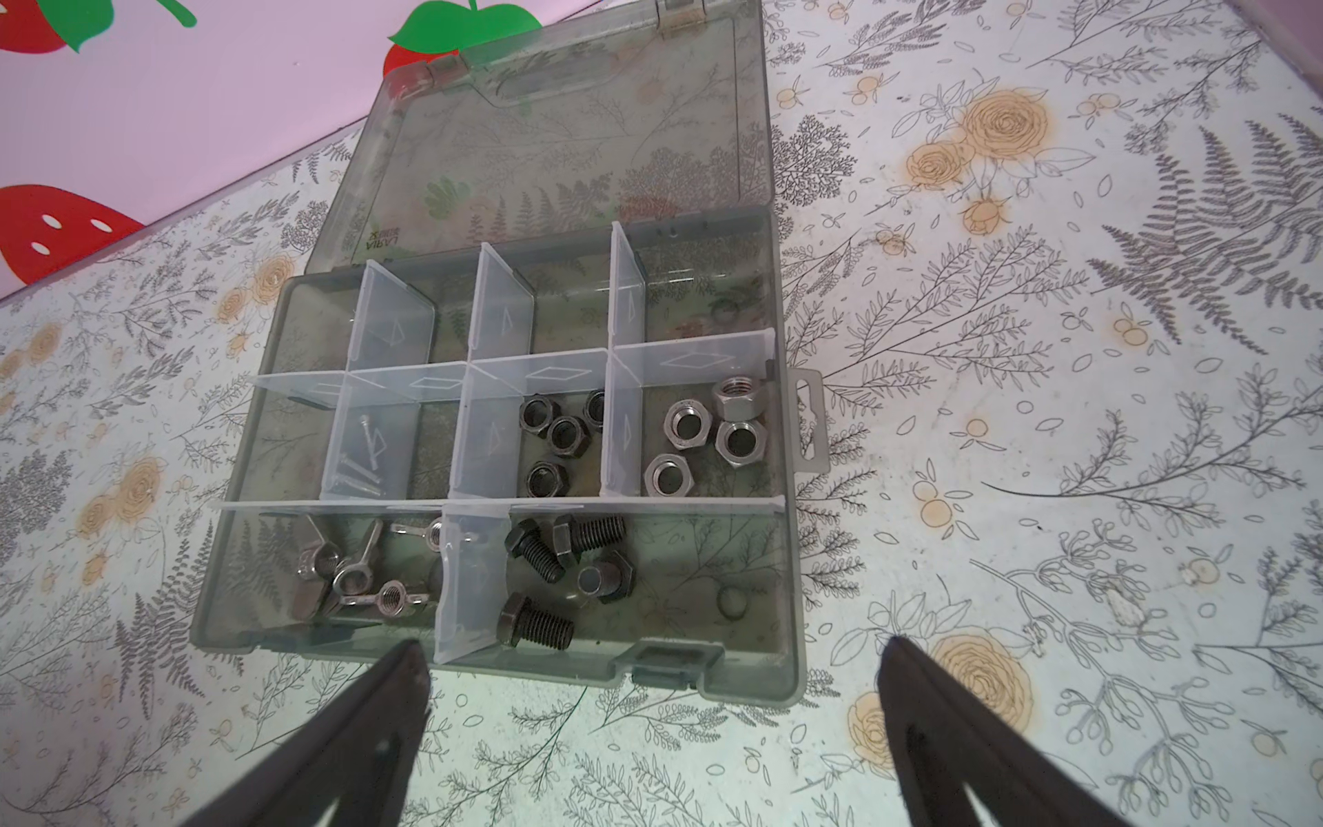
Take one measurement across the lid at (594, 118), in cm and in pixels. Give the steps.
Physical span ≈ 30.6 cm
Endpoints: (355, 154), (765, 93)
Apparent span = √((765 − 355)² + (154 − 93)²) = 415 px
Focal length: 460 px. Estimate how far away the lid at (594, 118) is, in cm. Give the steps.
Depth = focal length × physical span ÷ apparent span = 460 × 30.6 ÷ 415 = 33.9 cm
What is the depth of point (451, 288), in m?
0.291
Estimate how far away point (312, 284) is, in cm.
29.4
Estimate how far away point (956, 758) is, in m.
0.073
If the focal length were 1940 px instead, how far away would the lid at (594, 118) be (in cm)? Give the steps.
Depth = focal length × physical span ÷ apparent span = 1940 × 30.6 ÷ 415 = 143.0 cm
